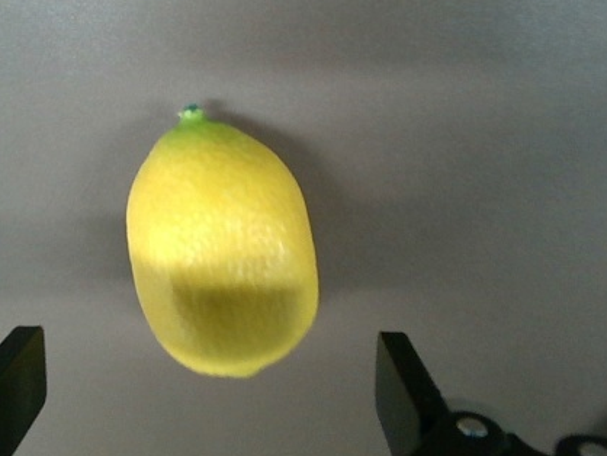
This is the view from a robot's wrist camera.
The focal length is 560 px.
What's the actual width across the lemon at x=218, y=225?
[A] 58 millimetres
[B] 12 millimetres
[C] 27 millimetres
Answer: A
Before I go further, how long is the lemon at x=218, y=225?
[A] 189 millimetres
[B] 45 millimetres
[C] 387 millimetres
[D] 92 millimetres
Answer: D
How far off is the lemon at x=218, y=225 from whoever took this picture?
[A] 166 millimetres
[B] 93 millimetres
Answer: A
